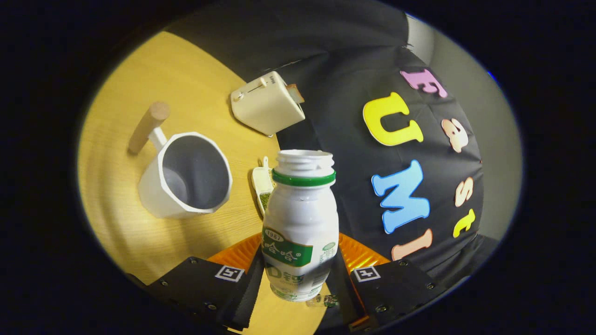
Looking at this photo, what's the depth of the small white scoop at column 263, row 186?

0.382 meters

Estimate the camera's range to pixel column 410, row 102.

0.651 meters

Which object has the greater depth, the white plastic bottle at column 300, row 223 or the cream toaster at column 266, row 103?

the cream toaster

Work out how far the white plastic bottle at column 300, row 223 is from the small white scoop at column 263, row 186.

0.313 meters

Estimate depth: pixel column 338, row 207.

0.715 meters

Please tell me the depth of pixel column 257, row 106 as seen from the camera.

0.366 meters

Tell me the distance between the cream toaster at column 266, row 103 and pixel column 325, row 178.

0.371 meters

Okay, pixel column 285, row 78 versus pixel column 321, row 191: which one's closer to the camera?

pixel column 321, row 191

